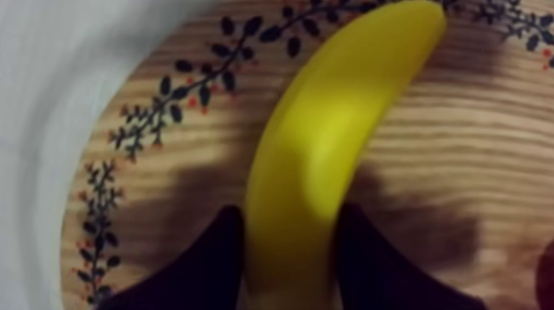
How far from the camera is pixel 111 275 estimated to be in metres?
0.160

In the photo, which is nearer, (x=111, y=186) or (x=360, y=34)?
(x=360, y=34)

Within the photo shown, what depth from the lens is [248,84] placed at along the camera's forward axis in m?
0.146

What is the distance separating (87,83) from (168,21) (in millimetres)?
47

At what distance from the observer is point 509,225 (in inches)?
5.60

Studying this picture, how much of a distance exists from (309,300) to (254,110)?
7.0cm

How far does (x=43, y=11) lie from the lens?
0.166 metres

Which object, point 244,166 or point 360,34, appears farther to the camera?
point 244,166

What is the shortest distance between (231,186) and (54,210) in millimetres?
94

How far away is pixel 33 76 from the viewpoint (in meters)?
0.168

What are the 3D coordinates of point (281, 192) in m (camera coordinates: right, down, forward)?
(0.001, 0.011, 0.123)

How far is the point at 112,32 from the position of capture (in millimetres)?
161

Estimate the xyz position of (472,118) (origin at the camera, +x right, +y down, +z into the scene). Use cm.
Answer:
(7.4, -1.4, 14.0)

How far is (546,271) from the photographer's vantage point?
140mm

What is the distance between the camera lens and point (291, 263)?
12.4 centimetres

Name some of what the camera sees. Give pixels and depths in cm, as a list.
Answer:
- wooden board (464, 188): 14.4 cm
- banana (340, 126): 12.0 cm

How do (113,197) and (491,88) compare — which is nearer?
(491,88)

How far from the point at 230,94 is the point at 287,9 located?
3.8 cm
